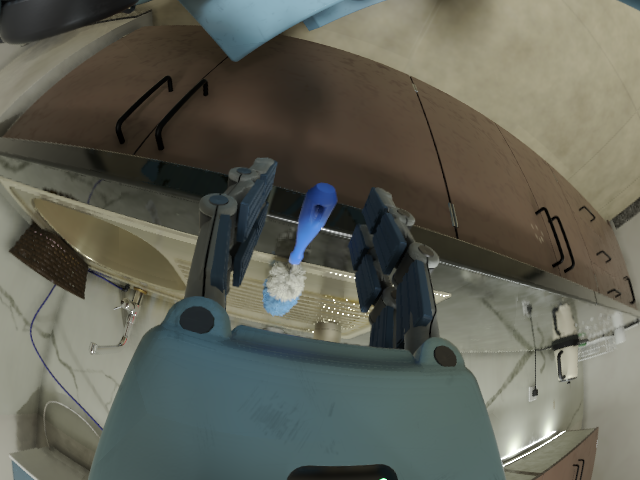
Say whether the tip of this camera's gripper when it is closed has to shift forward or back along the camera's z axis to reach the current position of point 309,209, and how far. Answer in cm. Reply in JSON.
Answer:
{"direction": "forward", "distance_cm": 2.0}

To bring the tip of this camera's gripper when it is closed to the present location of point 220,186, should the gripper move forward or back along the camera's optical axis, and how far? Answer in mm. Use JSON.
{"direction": "forward", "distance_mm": 87}

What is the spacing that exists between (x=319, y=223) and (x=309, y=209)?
17mm

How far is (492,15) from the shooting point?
0.49 m

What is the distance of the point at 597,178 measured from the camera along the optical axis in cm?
86.7

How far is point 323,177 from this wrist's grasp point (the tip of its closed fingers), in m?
0.22

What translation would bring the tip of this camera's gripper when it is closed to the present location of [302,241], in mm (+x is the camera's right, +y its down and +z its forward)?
(-12, 12, 61)

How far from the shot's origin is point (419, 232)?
0.28m

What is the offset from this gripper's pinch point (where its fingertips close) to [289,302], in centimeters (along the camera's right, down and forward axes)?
(-3.7, 9.3, 17.9)

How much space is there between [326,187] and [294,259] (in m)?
0.10

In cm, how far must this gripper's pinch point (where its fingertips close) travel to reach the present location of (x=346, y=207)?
12.1

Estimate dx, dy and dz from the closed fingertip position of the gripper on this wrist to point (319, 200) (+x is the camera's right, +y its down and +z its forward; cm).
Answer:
(0.3, -1.3, 1.0)

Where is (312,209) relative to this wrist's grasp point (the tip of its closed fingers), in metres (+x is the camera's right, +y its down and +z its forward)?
(-0.002, -0.009, 0.018)

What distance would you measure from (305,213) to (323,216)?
13mm

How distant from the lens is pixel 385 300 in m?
0.12

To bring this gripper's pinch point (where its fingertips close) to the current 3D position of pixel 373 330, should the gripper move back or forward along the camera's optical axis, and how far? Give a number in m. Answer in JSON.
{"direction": "back", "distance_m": 0.033}

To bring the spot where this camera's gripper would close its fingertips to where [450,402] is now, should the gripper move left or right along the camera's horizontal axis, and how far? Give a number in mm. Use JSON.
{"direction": "right", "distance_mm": 32}

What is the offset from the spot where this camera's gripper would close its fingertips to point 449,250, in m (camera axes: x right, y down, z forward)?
(0.155, 0.024, 0.127)

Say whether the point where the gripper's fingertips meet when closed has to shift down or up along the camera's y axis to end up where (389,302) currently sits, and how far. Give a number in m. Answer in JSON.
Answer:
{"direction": "down", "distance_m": 0.040}

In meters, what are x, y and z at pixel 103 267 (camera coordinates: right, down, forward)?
(-0.641, 0.081, 0.564)
